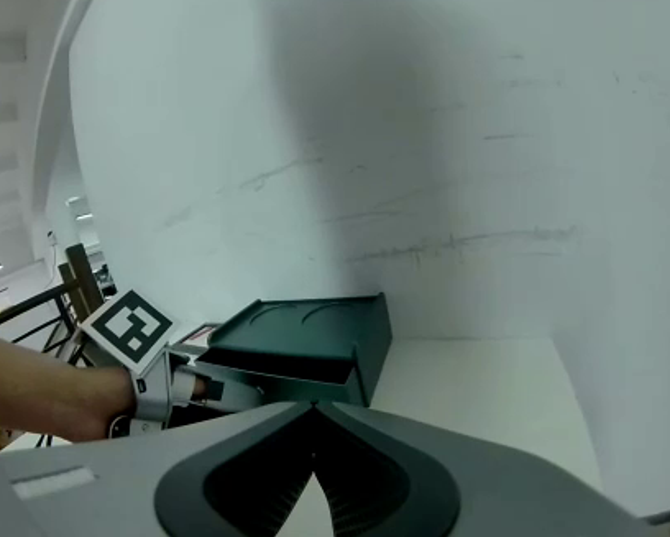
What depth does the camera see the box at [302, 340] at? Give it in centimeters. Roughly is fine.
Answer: 30
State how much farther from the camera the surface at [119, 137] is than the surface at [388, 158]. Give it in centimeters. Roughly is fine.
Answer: 22
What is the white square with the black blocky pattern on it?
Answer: It is a printed fiducial marker, the kind a camera can track.
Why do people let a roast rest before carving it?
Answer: Resting helps the meat hold on to its juices when it is cut.
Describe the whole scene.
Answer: A dark green unit with its drawer pulled open sits on a pale surface beside a marked-up white wall. A person's arm comes in from the left near a device carrying a black and white marker, and dark gripper jaws fill the bottom of the view. Past the wall on the left, part of a room with some dark wooden furniture can be seen.
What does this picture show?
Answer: A gripper's view of a dark green box-like unit with an open drawer against a scuffed white wall, with a person's arm reaching in from the left.
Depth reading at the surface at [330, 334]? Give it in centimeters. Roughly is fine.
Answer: 30
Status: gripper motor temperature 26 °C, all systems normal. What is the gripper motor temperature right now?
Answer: The gripper motor temperature is 26 °C.
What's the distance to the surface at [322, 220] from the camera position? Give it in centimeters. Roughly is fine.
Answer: 36
